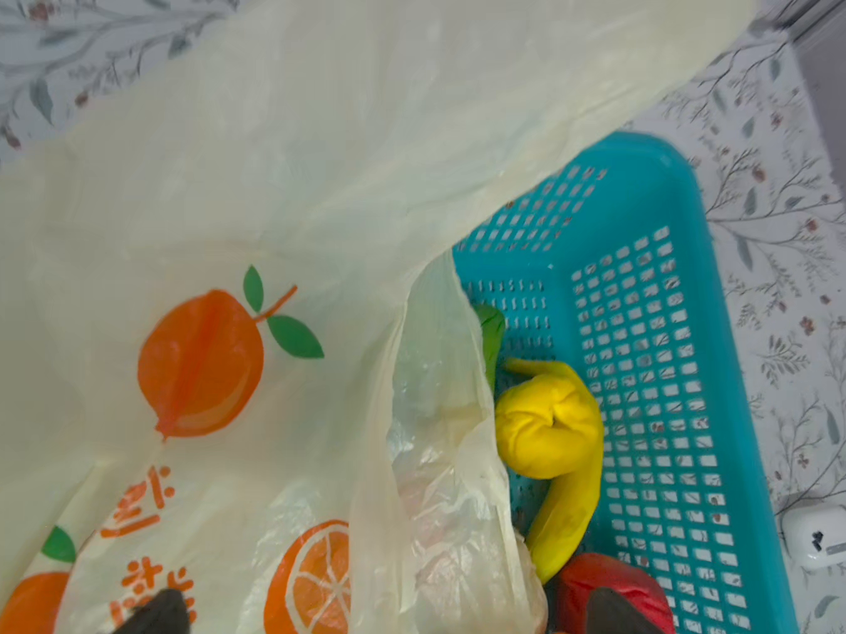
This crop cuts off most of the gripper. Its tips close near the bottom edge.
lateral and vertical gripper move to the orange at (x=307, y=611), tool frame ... left: 3.3 cm, then down: 6.3 cm
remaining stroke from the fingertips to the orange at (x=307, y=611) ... 4.6 cm
